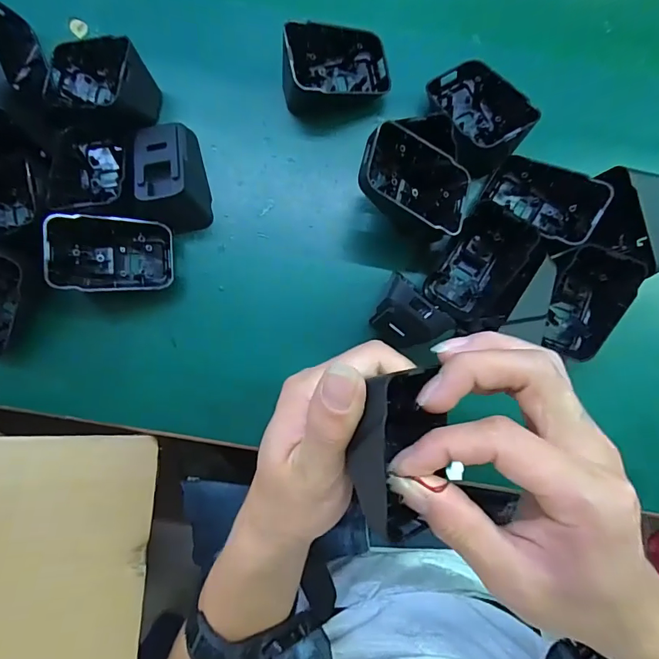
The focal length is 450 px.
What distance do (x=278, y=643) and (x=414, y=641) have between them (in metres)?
0.11

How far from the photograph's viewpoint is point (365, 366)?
0.21m

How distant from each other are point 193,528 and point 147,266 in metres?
0.18

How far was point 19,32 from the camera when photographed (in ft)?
0.95

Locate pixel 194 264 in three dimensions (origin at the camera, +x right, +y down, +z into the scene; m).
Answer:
(-0.090, -0.044, 0.296)

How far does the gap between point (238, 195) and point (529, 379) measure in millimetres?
217

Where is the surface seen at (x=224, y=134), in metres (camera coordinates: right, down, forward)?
(-0.071, -0.132, 0.302)

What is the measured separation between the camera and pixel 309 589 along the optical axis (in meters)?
0.35

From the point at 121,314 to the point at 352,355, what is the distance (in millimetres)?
172

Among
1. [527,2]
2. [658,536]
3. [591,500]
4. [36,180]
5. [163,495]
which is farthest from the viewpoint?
[658,536]

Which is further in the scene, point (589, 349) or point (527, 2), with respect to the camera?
point (527, 2)

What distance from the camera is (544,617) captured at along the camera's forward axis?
6.75 inches

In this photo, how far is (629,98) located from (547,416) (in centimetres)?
27.8

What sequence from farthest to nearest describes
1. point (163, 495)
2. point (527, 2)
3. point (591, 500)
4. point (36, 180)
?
point (527, 2) → point (163, 495) → point (36, 180) → point (591, 500)

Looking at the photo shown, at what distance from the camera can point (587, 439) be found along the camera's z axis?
0.18 metres

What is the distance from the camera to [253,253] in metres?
0.30

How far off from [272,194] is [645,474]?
31.4cm

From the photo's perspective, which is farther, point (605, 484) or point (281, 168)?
point (281, 168)

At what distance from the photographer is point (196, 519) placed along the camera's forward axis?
1.023ft

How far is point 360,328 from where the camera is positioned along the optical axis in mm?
306

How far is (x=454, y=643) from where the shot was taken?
312 millimetres

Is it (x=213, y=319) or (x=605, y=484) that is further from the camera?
(x=213, y=319)

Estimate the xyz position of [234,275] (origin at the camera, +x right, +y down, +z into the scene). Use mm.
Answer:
(-64, -36, 299)
